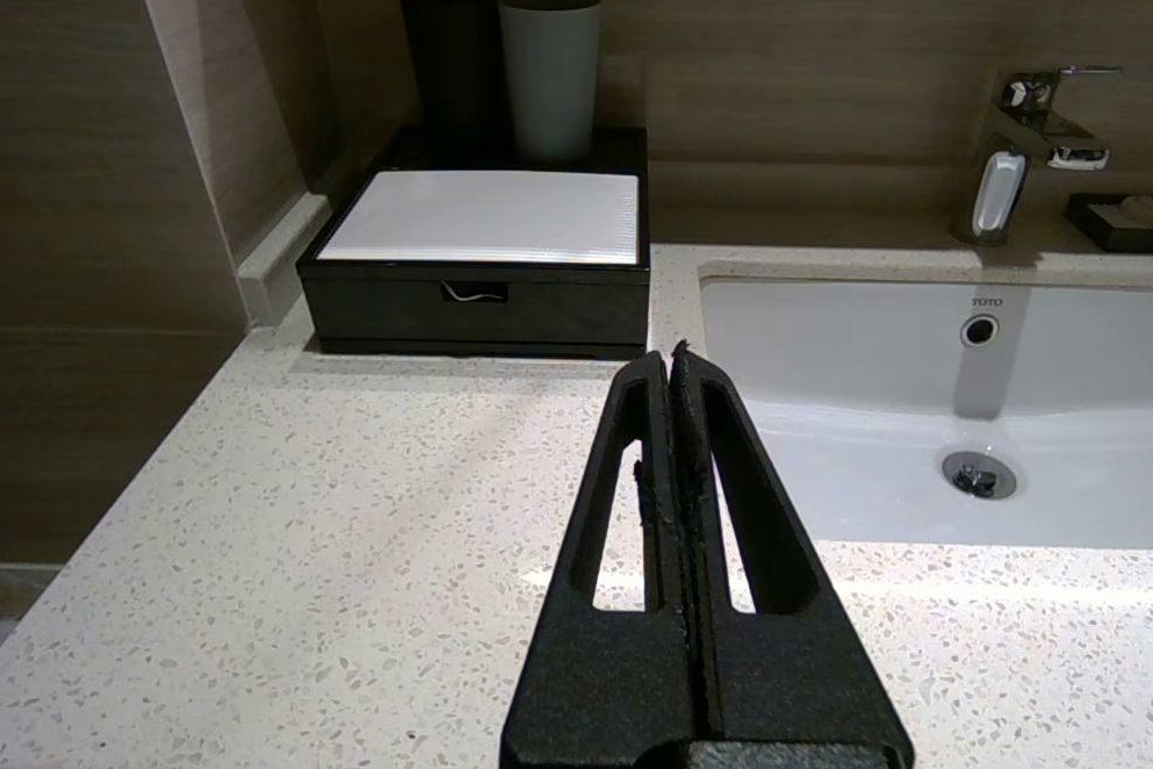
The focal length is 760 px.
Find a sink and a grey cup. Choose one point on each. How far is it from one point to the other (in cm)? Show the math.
Sink: pixel (1024, 430), depth ≈ 65.9 cm
Grey cup: pixel (549, 77), depth ≈ 54.7 cm
Difference across the image ≈ 48.1 cm
Depth difference = 65.9 - 54.7 = 11.2 cm
Straight-line distance = √(difference across the image² + depth difference²) = √(48.1² + 11.2²) = 49.4 cm
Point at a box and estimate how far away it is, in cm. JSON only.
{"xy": [477, 303], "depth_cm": 46.6}
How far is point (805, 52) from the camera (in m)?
0.615
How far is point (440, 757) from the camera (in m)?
0.282
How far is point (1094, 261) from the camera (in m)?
0.612
